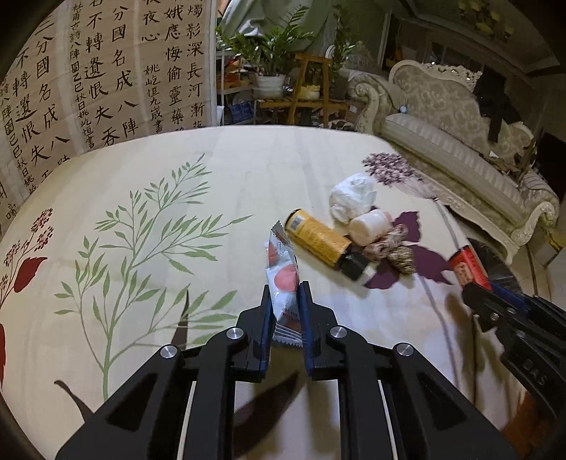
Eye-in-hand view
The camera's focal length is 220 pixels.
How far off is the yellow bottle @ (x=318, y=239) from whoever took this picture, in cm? 16 cm
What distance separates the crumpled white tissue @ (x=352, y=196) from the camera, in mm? 180 mm
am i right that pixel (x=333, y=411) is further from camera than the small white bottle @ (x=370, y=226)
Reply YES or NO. NO
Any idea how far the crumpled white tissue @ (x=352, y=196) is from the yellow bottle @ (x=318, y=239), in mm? 53 mm
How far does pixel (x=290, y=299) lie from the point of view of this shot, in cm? 11 cm
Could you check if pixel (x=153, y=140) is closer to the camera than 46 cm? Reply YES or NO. YES
